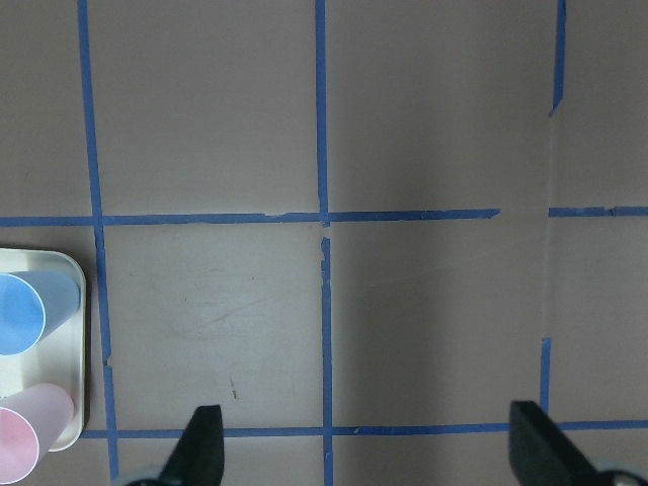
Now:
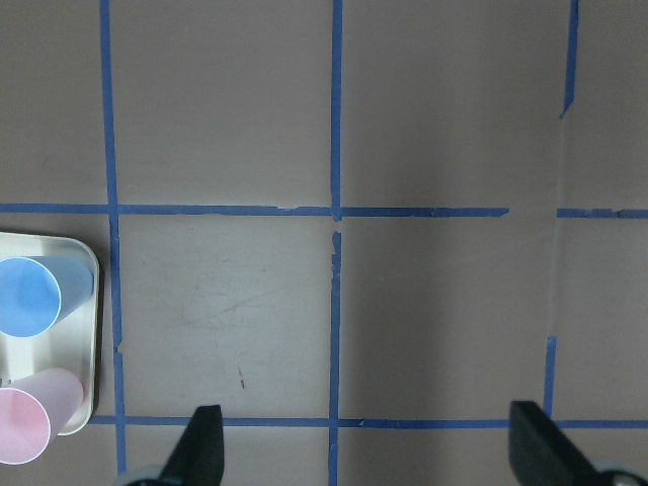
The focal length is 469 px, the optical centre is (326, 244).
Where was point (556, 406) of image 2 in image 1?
[552, 408]
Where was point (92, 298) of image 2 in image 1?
[79, 312]
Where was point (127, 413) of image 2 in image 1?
[118, 427]
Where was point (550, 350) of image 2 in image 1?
[545, 352]
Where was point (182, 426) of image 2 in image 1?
[176, 436]
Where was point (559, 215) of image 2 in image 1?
[551, 214]
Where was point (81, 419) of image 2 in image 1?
[72, 435]
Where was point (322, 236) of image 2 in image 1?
[311, 242]
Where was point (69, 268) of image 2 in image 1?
[53, 283]
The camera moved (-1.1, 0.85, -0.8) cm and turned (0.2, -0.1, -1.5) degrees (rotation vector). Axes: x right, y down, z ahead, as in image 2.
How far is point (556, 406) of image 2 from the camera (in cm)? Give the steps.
In image 1: (552, 408)
Lens distortion: small
With the camera's turn undone = (552, 408) rotated by (-0.2, 0.1, 1.5) degrees = (549, 416)
Shift in y = 416 - 406 = 10 px
Pixels from centre = 416 - 244 = 172 px
Depth = (focal length × move down - pixels from centre × move ahead) / shift = (469 × 0.85 - 172 × (-0.8)) / 10 = (398.65 - (-137.6)) / 10 = 536.25 / 10 = 53.6 cm
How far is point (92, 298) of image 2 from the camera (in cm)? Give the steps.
In image 1: (79, 312)
Lens distortion: small
With the camera's turn undone = (79, 312) rotated by (-0.2, 0.1, 1.5) degrees = (78, 307)
Shift in x = 78 - 92 = -14 px
Pixels from centre = 78 - 326 = -248 px
Depth = (focal length × move right - pixels from centre × move ahead) / shift = (469 × (-1.1) - (-248) × (-0.8)) / (-14) = (-515.9 - 198.4) / (-14) = -714.3 / (-14) = 51.0 cm
